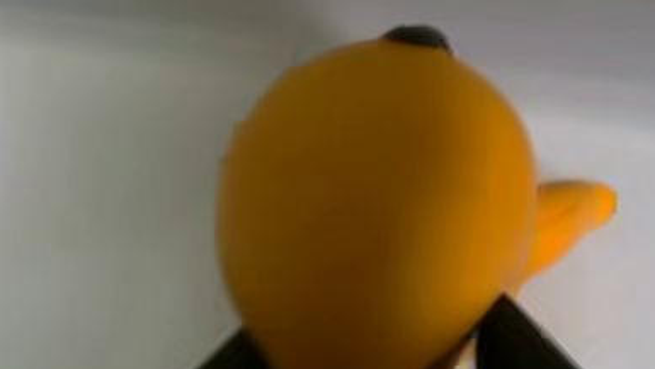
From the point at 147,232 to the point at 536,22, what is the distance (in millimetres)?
171

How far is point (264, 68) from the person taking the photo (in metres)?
0.227

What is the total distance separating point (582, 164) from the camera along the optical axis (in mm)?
189

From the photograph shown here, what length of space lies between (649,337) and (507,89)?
9.7 centimetres

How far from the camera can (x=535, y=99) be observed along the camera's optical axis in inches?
7.90

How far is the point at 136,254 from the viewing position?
20.7 centimetres

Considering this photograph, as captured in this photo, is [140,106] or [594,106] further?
[140,106]

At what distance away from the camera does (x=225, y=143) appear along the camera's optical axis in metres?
0.217

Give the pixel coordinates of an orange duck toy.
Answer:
(378,232)

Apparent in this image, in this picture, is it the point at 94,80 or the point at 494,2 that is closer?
the point at 494,2

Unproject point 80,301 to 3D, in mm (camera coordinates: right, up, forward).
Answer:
(-87, -41, 204)

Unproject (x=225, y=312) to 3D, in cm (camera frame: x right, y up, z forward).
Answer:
(-3.4, -4.3, 19.3)

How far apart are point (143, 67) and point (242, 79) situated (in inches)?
1.77

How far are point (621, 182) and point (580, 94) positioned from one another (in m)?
0.037

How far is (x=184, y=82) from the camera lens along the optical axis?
23.1 cm

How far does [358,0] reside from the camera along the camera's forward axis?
0.231m

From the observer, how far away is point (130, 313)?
19.9 cm

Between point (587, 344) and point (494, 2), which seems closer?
point (587, 344)
